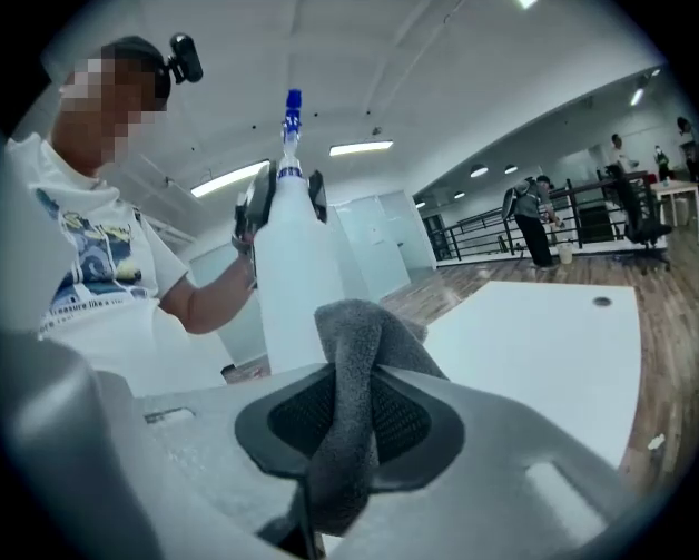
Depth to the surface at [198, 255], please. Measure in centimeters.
Close to 259.6 centimeters.
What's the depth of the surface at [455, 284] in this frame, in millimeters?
Its depth is about 2689 millimeters.
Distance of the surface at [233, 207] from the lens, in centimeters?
Maybe 277.9 centimeters.
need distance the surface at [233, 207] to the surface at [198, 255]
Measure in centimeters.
Approximately 113.6 centimeters.
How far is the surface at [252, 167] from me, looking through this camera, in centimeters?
About 185.0 centimeters.
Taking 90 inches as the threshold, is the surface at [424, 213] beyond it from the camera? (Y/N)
Y.
